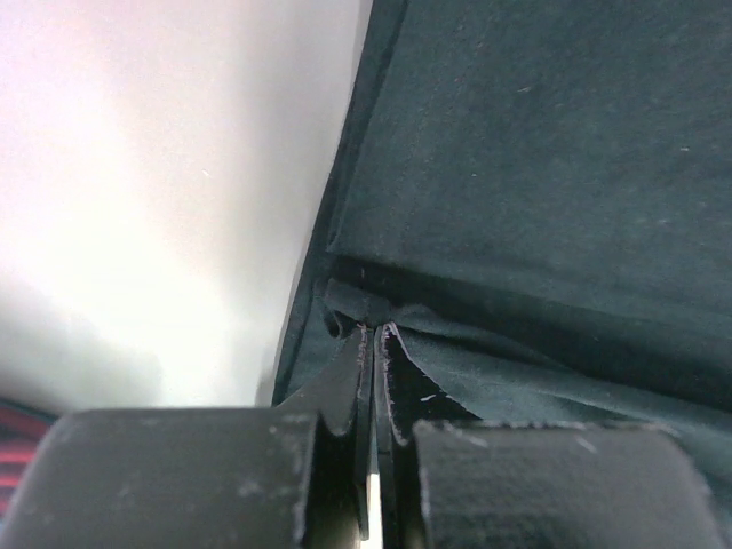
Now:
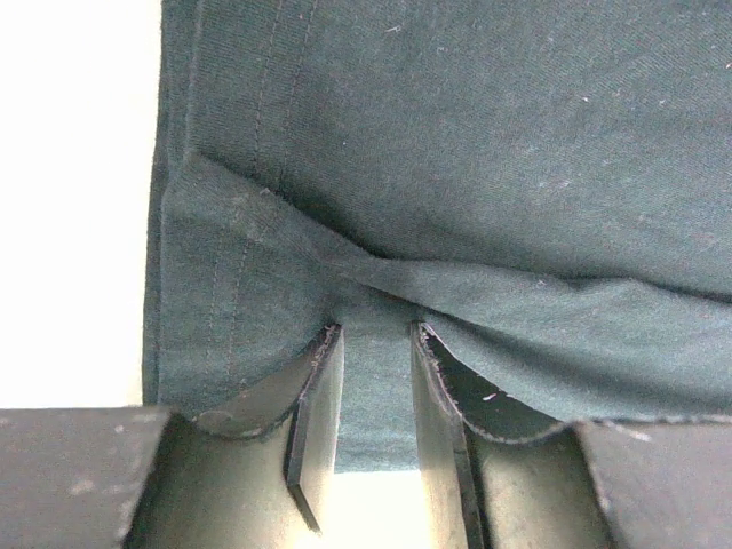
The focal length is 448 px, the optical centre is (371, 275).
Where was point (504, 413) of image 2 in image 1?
on the gripper
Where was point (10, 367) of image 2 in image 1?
[183, 301]
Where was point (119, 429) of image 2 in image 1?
on the gripper
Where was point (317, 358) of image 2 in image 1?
on the gripper
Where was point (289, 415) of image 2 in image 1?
on the gripper
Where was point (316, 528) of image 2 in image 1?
on the gripper
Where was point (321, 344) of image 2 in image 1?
on the gripper
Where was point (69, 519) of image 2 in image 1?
on the gripper
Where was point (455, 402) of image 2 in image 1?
on the gripper
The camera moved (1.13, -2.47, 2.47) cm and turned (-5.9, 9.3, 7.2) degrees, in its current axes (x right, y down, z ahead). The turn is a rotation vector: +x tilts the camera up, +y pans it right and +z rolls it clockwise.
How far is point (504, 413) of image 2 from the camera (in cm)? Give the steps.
In image 1: it moves with the camera, so can't triangulate
Depth by eye ≈ 7.5 cm
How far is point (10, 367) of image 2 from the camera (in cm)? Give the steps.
In image 1: (183, 301)
Lens distortion: small
Corrected for the turn = (183, 301) rotated by (5.9, -9.3, -7.2) degrees = (94, 285)
Disparity in x = 94 - 10 = 84 px
Pixels from centre = 94 - 371 = -277 px
Depth = (focal length * move right - pixels from centre * move ahead) / disparity = (448 * 1.13 - (-277) * 2.47) / 84 = (506.24 - (-684.19)) / 84 = 1190.43 / 84 = 14.2 cm
